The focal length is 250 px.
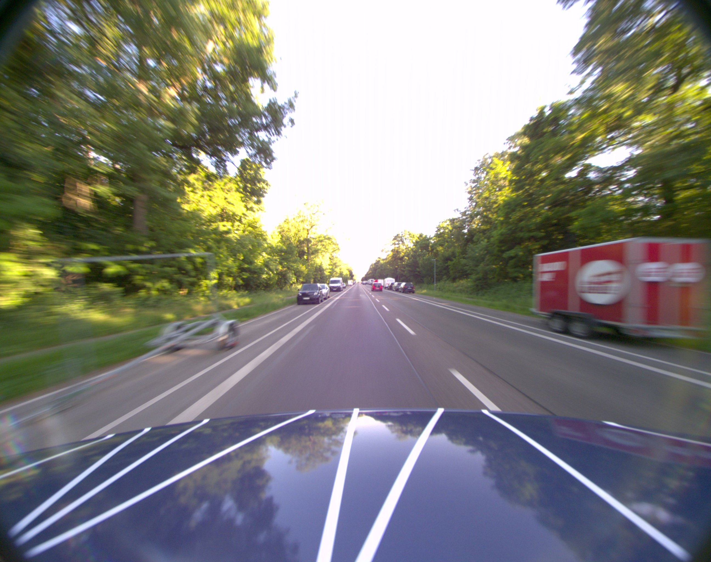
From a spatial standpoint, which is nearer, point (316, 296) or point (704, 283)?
point (704, 283)

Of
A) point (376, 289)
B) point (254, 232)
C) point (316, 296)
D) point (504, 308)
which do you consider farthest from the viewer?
point (376, 289)

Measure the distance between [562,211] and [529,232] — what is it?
2538 mm

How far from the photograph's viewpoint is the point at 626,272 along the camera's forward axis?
19.3 ft

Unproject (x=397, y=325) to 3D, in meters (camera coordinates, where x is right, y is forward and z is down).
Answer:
(1.53, 9.35, 1.57)

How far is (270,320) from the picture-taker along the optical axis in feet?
38.1

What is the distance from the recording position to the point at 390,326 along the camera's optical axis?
9219 mm

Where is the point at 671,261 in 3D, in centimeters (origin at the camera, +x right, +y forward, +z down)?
(711, 565, -51)

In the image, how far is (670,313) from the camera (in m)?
5.64

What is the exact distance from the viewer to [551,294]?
812cm

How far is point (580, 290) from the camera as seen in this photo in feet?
23.2

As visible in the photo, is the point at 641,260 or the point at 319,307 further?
the point at 319,307

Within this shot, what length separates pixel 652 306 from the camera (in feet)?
18.6

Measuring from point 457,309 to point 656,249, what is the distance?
1010 cm

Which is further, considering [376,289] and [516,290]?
[376,289]

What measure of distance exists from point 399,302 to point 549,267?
11371 millimetres

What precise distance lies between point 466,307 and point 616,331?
35.6 feet

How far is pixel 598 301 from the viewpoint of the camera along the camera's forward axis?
6.52 m

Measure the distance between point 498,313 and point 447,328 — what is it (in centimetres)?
677

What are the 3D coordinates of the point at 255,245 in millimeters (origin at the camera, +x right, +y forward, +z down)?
(-10357, 25470, -3941)

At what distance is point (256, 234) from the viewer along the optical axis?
97.3 feet

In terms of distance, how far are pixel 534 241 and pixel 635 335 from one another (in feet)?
69.0

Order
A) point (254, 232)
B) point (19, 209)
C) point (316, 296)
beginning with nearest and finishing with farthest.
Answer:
point (19, 209) → point (316, 296) → point (254, 232)
